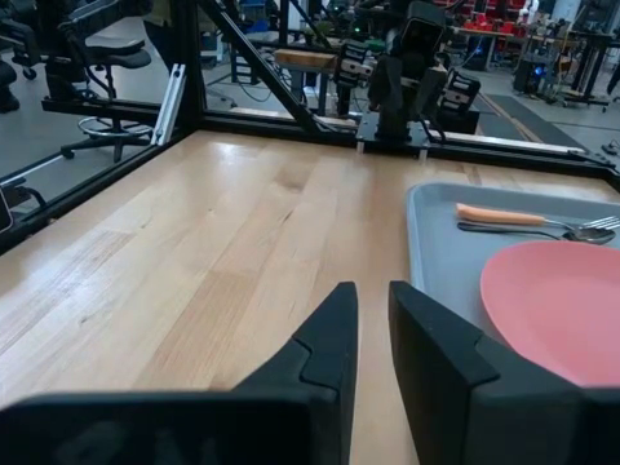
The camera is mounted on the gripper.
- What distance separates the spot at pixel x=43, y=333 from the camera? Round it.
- ~0.29 meters
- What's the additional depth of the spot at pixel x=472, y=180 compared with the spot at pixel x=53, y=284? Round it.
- ~0.29 meters
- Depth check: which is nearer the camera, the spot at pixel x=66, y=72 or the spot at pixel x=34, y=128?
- the spot at pixel x=66, y=72
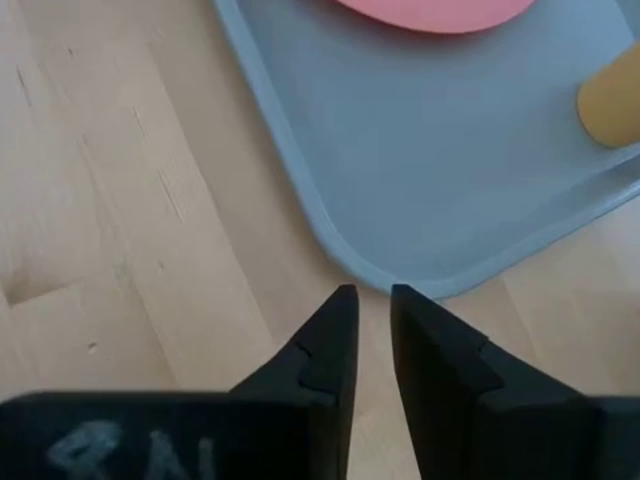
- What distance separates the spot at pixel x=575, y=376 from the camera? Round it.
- ~0.23 meters
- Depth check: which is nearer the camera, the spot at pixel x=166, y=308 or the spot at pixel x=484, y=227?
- the spot at pixel x=166, y=308
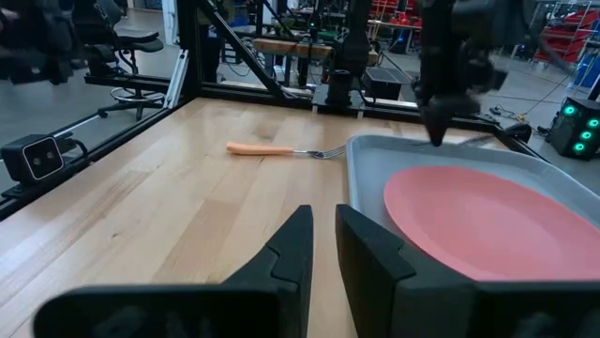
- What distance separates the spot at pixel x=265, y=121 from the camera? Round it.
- ~0.63 meters
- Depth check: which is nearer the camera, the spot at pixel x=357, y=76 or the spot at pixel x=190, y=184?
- the spot at pixel x=190, y=184
